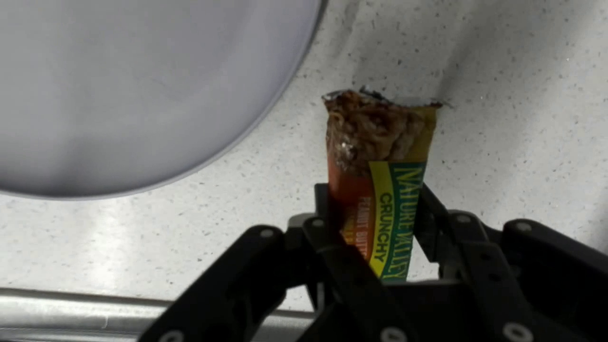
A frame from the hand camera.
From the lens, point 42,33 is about 6.7 inches away.
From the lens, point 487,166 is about 9.5 inches away.
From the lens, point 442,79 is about 8.4 inches away.
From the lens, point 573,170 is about 10.0 inches away.
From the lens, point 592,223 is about 10.9 inches away.
